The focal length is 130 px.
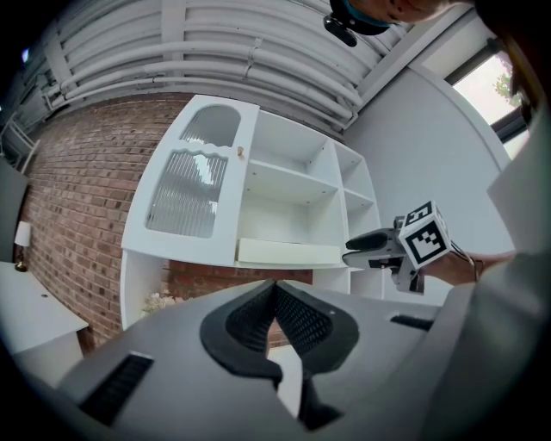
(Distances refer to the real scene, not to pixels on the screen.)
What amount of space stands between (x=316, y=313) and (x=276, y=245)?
0.276 meters

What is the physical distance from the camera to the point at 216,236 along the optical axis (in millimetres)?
298

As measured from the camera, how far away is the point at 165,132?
0.630 m

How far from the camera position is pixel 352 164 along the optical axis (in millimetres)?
778

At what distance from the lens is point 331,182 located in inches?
22.80

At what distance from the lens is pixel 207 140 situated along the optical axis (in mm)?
359

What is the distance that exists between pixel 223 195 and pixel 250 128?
28.9 cm

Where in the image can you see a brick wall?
(77, 215)

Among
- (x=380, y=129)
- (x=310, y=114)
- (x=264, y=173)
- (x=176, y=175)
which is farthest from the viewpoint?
(x=310, y=114)

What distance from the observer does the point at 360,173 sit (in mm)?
734

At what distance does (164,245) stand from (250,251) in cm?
21.3

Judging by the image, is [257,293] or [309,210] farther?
[309,210]

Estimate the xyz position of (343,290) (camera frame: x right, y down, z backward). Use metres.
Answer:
(0.260, 0.274, -0.426)

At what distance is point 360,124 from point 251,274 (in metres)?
1.822

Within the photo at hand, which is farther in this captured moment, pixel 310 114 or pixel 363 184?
pixel 310 114

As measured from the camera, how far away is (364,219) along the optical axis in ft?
2.200

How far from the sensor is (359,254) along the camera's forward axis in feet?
0.700

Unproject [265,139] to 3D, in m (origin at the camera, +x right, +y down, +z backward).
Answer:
(-0.052, -0.446, -0.655)
